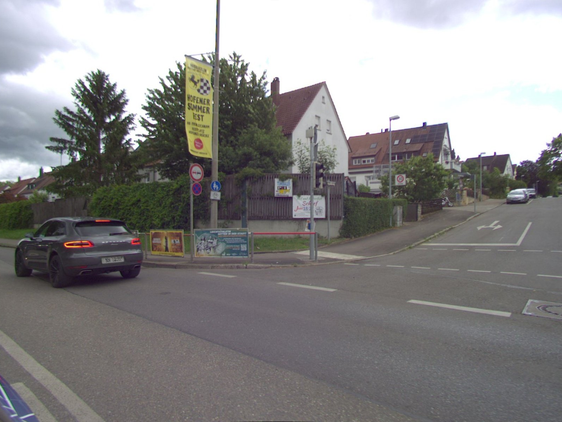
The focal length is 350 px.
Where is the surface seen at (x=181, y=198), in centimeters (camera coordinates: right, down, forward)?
(-534, -63, 1861)

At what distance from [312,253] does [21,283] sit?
7.96 meters

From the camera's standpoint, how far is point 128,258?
7126 mm

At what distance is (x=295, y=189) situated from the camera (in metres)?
16.0

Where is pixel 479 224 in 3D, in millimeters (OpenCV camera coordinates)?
(11160, 750, 19875)

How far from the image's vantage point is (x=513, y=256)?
991 centimetres

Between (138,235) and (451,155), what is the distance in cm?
4947

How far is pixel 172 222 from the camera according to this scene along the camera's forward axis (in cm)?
1857

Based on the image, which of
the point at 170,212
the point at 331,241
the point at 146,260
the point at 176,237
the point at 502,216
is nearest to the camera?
the point at 146,260

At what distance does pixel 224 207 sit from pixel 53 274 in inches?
359

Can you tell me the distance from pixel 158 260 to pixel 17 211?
3975cm

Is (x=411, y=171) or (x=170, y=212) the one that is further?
(x=411, y=171)

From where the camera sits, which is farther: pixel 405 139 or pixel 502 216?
pixel 405 139

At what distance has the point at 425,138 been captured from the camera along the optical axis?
50.6 meters

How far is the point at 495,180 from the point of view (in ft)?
215

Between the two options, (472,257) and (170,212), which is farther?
(170,212)

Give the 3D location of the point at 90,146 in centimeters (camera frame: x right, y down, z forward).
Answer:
(-1661, -542, 3033)

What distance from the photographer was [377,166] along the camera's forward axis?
52.2 metres

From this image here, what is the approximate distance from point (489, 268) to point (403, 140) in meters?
48.0

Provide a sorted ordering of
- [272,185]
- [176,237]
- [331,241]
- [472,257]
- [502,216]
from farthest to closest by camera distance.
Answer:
1. [502,216]
2. [272,185]
3. [331,241]
4. [176,237]
5. [472,257]

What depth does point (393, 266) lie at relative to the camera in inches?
376

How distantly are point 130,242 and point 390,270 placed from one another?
6.33 meters

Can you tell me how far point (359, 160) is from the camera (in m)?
56.4
